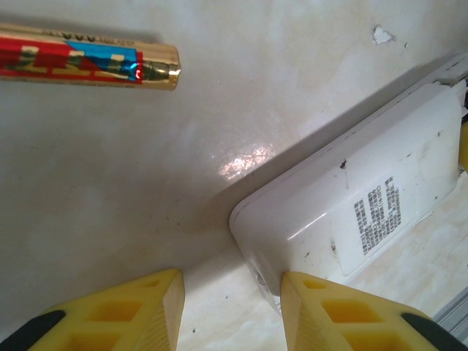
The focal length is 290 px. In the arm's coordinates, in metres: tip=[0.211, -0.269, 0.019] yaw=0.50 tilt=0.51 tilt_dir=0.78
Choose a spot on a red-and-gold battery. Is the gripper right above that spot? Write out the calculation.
Red-and-gold battery: at (88, 64)
Spot straight below the gripper: (221, 270)
Gap right in the image ≈ -0.034 m
Gap up in the image ≈ 0.065 m
Image right, in the arm's axes = (cos(yaw), sin(yaw)) = (cos(0.50), sin(0.50)) = (0.878, 0.479)
Image up, in the arm's axes = (-sin(yaw), cos(yaw)) = (-0.479, 0.878)
Move = gap right × image right + gap up × image up = -0.034 × (0.878, 0.479) + 0.065 × (-0.479, 0.878) = (-0.061, 0.041) m
Target = tip + move = (0.211, -0.269) + (-0.061, 0.041) = (0.150, -0.228) m
Length of the move = √((-0.061)² + 0.041²) = 0.073 m
Lined up (within 0.02 m)? 0.073 ≥ 0.02, so no
